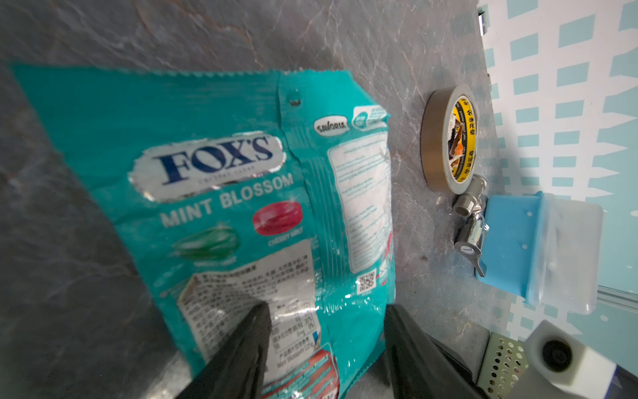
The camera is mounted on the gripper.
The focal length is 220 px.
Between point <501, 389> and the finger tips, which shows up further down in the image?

Point <501, 389>

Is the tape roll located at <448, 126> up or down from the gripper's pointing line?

Up

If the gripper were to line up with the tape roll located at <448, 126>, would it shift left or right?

Right

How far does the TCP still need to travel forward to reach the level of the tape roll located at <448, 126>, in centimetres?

Approx. 13.9 centimetres

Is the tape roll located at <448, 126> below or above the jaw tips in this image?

Above

